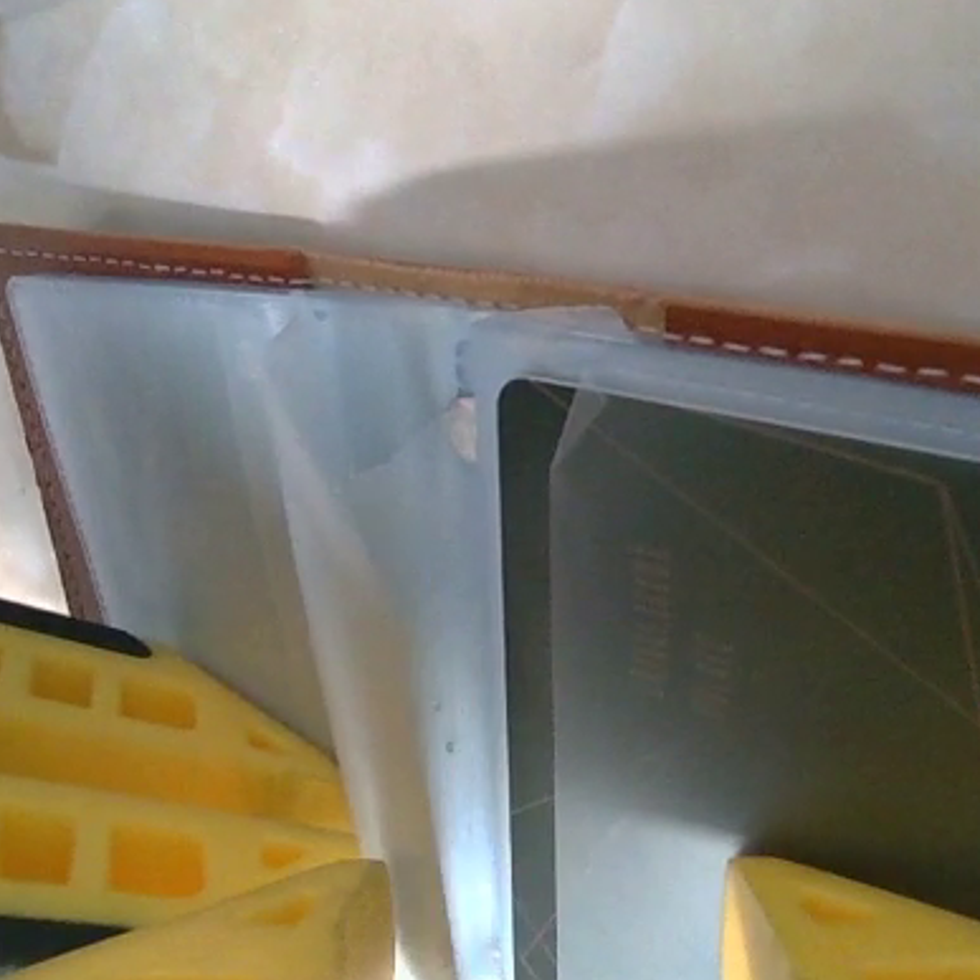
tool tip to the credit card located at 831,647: 37 mm.
